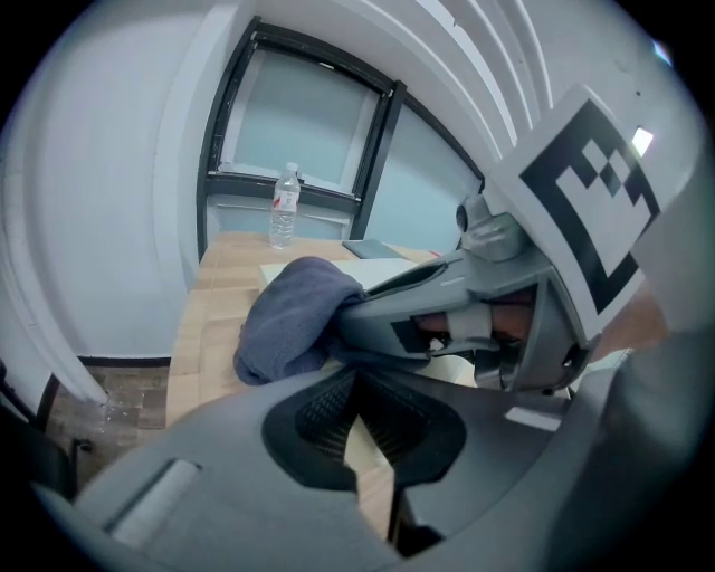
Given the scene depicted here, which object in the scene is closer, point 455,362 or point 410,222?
point 455,362

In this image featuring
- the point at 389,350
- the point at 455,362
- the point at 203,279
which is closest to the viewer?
the point at 389,350

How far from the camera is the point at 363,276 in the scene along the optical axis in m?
0.262

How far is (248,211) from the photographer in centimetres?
76.5

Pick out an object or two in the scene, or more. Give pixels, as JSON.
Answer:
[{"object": "cloth", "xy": [291, 318]}]

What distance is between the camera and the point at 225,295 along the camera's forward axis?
0.221 meters

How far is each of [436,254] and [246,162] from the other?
48.97 inches

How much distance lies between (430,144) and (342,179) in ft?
2.917

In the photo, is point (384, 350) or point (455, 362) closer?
point (384, 350)

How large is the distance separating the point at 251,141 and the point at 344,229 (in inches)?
30.00

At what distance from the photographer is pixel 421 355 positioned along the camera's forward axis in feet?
0.323

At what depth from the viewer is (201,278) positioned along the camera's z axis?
0.770 feet

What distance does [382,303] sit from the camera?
10.7 cm

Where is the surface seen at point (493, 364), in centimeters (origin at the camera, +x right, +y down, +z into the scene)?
(9.7, 5.8, 9.4)

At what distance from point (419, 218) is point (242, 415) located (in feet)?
5.501

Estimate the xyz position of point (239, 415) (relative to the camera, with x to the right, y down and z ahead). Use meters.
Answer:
(-0.037, 0.041, 0.038)

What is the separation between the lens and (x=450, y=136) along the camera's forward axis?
113.0 cm

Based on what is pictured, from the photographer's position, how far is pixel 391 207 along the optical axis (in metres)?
1.231
